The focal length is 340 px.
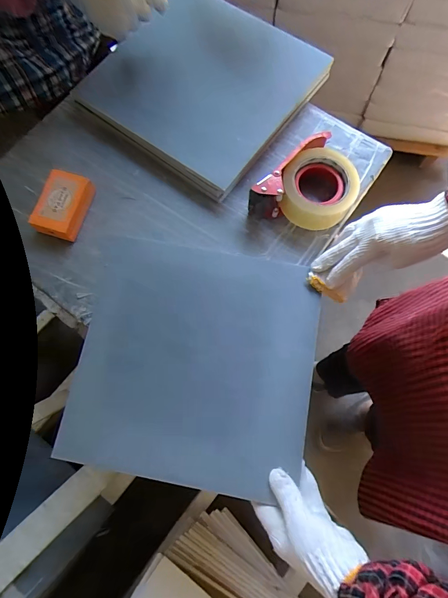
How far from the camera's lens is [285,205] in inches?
19.52

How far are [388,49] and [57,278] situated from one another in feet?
3.356

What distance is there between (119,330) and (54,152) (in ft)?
1.091

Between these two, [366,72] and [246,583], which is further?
[366,72]

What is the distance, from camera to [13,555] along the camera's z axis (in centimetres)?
51.9

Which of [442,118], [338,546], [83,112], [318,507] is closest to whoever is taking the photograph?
[338,546]

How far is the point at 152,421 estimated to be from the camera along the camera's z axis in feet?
1.376

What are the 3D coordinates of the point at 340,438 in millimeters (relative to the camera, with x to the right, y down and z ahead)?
(332, 394, 963)

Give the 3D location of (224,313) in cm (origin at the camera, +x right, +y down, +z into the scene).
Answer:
(0.0, 2.1, 47.4)

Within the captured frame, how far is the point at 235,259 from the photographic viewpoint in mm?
488

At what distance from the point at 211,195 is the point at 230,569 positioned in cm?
67.6

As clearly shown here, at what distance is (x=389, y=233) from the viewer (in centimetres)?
39.0

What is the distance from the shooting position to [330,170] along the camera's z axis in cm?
49.4

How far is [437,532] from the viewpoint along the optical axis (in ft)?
1.391

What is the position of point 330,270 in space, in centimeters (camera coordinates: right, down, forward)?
(14.3, -3.9, 45.6)

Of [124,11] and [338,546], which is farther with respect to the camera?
[124,11]

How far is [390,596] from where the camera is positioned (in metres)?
0.268

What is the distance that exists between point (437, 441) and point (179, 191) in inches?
20.31

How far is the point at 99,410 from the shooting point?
416mm

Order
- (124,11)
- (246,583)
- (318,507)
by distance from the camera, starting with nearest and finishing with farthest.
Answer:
(318,507), (124,11), (246,583)

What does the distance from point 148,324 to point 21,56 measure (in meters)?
0.553

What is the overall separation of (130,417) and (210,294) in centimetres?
19.0
